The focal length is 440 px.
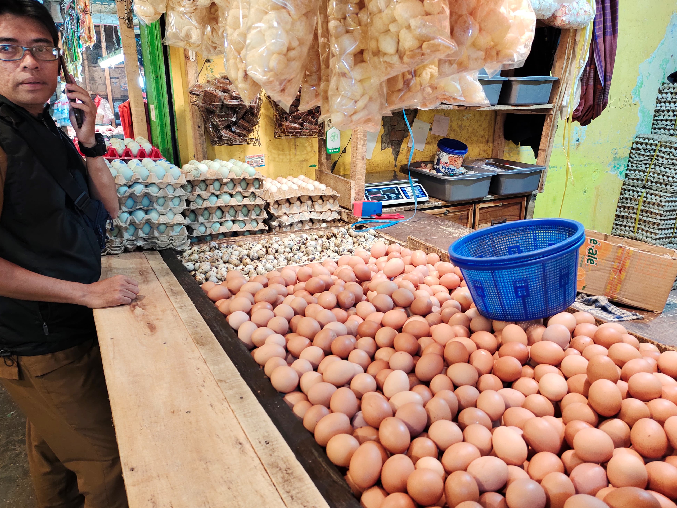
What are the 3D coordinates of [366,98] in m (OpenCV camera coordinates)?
(0.07, -0.37, 1.04)

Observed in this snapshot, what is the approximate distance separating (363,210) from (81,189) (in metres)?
1.89

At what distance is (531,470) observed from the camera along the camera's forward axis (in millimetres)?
1048

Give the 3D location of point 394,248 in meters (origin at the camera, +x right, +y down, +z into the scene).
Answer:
(0.30, -0.03, 2.38)

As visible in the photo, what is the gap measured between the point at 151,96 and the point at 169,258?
1902 mm

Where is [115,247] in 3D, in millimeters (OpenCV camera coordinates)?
(-1205, -35, 2358)

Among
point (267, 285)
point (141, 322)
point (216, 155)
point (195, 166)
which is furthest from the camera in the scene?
point (216, 155)

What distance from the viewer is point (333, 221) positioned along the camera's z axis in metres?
3.27

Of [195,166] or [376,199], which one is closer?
[195,166]

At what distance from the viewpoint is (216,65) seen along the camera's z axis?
3161 millimetres

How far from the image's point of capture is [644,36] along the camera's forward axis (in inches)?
204

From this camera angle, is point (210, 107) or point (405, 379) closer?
point (405, 379)

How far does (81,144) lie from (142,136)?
2237 millimetres

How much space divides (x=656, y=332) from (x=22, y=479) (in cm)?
361

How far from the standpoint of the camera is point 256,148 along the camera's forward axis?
344cm

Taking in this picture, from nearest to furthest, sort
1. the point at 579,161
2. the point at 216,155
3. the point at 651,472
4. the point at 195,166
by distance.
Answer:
the point at 651,472 < the point at 195,166 < the point at 216,155 < the point at 579,161

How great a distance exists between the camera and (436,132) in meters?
4.37

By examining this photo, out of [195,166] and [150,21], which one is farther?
[195,166]

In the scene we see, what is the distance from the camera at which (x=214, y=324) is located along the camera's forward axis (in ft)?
5.39

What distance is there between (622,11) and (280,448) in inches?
238

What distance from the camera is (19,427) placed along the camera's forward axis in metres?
2.92

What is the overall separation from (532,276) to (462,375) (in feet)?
1.24

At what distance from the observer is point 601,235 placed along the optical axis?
10.0 ft
